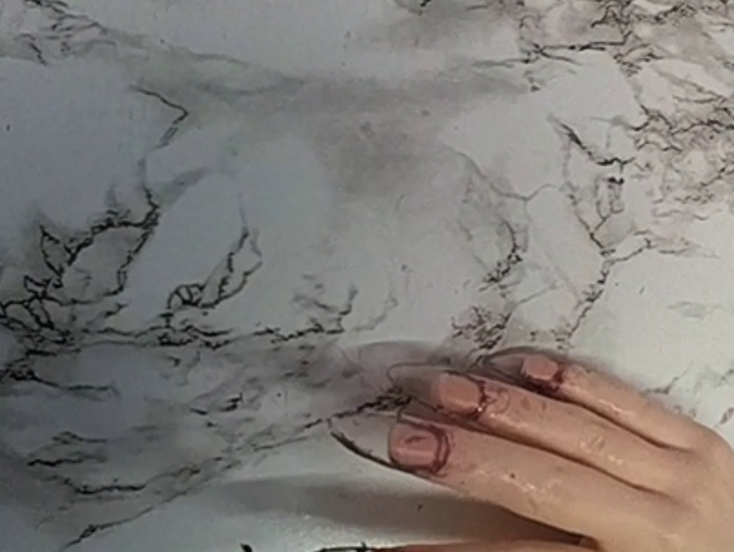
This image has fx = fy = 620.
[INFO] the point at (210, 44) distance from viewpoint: 155 mm
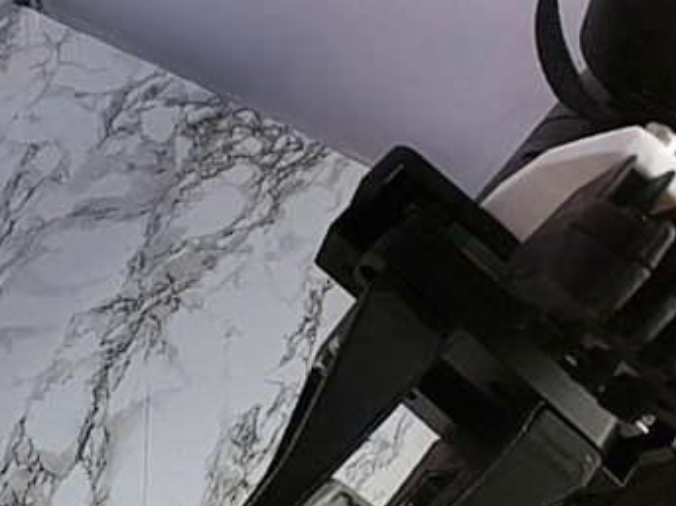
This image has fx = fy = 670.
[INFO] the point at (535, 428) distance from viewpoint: 133 mm
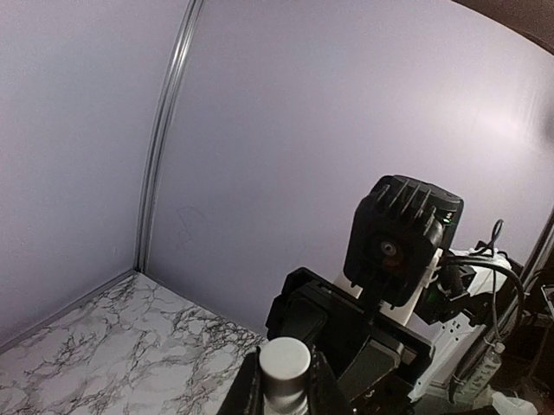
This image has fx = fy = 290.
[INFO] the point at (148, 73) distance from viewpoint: 603 mm
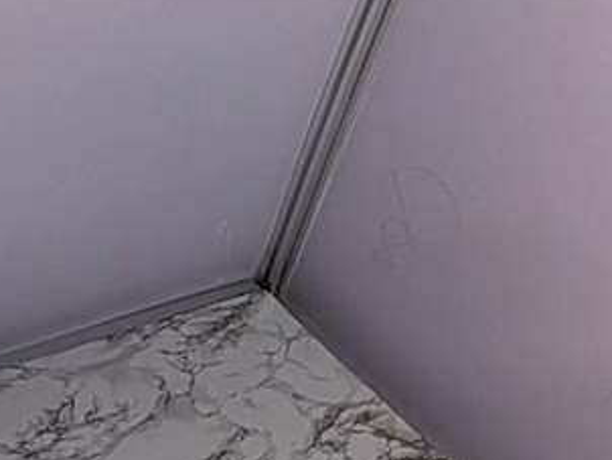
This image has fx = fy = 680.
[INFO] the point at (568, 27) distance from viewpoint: 615 mm
